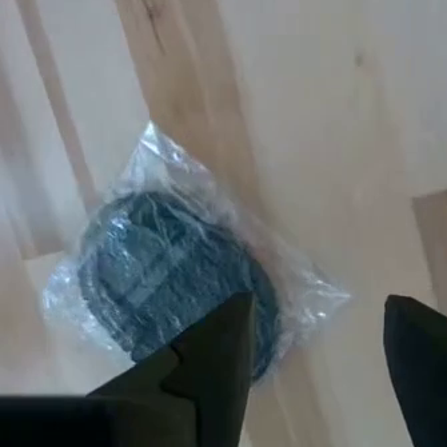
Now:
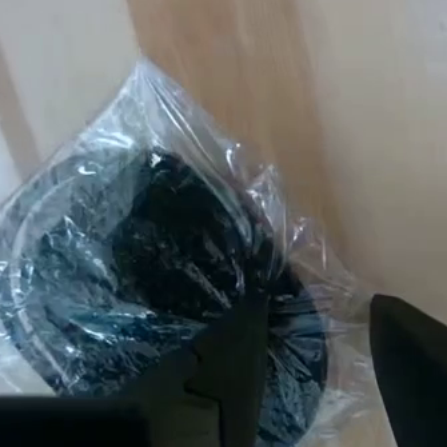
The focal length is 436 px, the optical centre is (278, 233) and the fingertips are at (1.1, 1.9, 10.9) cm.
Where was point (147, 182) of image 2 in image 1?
[162, 216]
